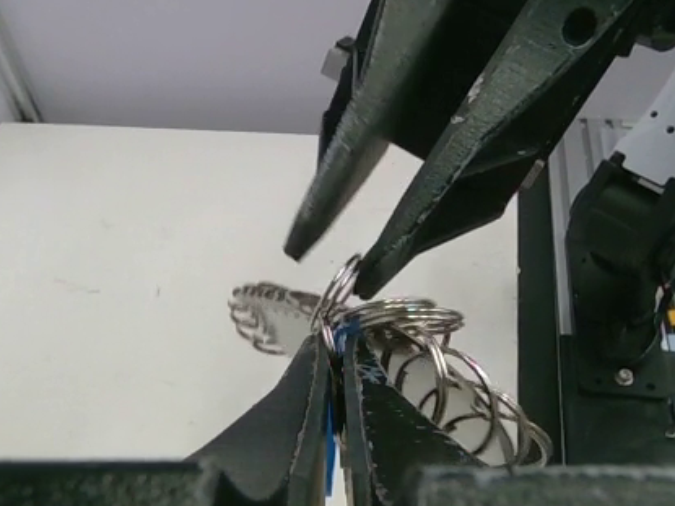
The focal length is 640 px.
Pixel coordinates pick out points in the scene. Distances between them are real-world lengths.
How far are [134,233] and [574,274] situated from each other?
17.73 inches

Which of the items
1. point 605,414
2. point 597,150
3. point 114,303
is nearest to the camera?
point 605,414

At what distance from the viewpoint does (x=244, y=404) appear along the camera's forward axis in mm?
524

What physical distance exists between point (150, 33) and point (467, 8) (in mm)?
710

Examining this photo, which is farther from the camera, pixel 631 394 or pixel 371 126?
pixel 631 394

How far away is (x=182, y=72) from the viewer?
831 mm

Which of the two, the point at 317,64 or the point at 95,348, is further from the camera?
the point at 317,64

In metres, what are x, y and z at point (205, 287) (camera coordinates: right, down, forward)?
(-0.129, 0.034, 0.625)

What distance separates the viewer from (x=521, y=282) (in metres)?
0.603

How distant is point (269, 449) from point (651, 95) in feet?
2.660

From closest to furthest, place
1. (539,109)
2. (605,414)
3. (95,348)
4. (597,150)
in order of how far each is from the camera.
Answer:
(539,109) → (605,414) → (95,348) → (597,150)

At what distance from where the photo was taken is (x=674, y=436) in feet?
1.536

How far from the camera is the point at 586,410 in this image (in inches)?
19.40

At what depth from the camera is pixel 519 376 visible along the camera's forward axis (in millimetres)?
527

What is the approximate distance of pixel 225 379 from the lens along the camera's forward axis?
0.543 metres

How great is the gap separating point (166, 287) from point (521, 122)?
52.4cm

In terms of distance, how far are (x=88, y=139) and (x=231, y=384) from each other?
1.502 ft

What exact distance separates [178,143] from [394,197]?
295mm

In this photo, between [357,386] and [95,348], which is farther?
[95,348]

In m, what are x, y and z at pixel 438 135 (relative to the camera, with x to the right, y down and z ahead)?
(0.031, -0.036, 0.199)

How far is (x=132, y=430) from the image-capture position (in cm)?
51.3

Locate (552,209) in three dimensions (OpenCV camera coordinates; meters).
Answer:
(0.227, -0.046, 0.673)

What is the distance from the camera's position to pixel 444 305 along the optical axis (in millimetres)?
587
